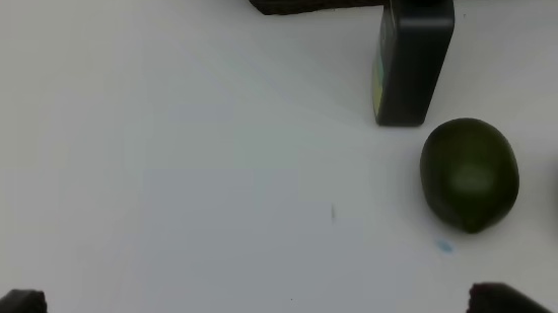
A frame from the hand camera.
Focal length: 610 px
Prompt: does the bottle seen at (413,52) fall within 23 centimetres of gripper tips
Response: No

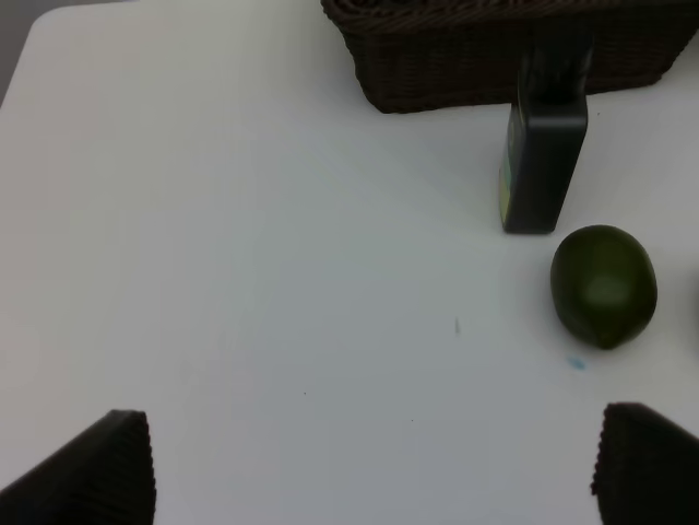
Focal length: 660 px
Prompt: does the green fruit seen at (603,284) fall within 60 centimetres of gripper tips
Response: Yes

